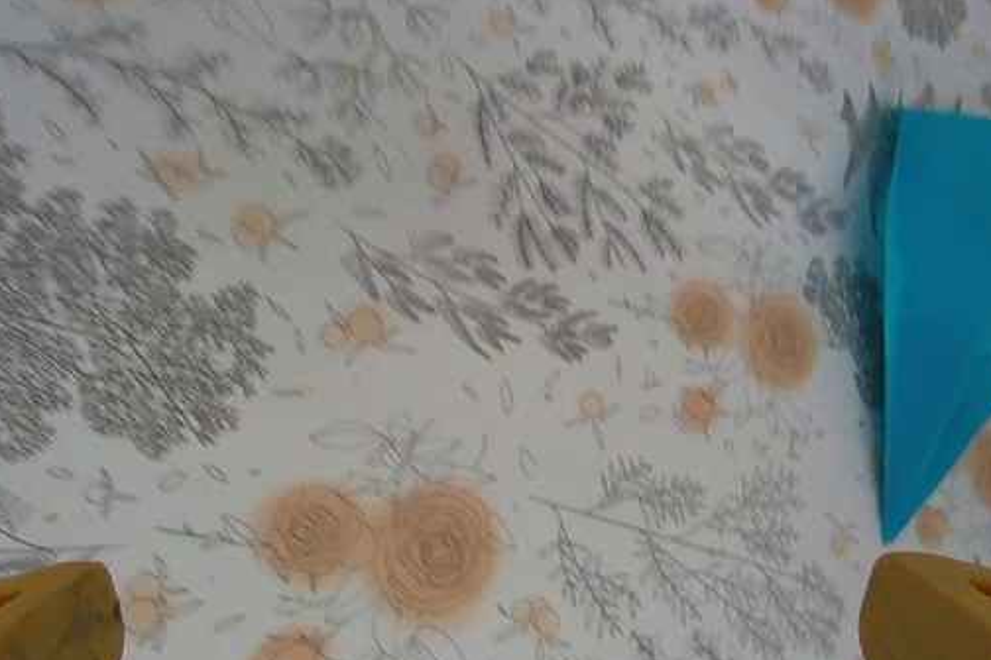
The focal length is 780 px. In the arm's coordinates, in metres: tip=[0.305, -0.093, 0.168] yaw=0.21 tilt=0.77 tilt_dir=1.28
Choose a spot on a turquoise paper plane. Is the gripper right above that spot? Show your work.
Turquoise paper plane: pixel (974, 189)
Where the gripper would land: (274, 527)
Error right in the image ≈ 0.287 m
Error up in the image ≈ 0.133 m
Image right, in the arm's axes = (cos(yaw), sin(yaw)) = (cos(0.21), sin(0.21)) = (0.978, 0.208)
Image up, in the arm's axes = (-sin(yaw), cos(yaw)) = (-0.208, 0.978)
Move = error right · image right + error up · image up = 0.287 · (0.978, 0.208) + 0.133 · (-0.208, 0.978) = (0.253, 0.190) m
New position = tip + move = (0.305, -0.093) + (0.253, 0.190) = (0.558, 0.097) m
Distance to move = √(0.253² + 0.190²) = 0.316 m
Lined up (within 0.02 m)? 0.316 ≥ 0.02, so no
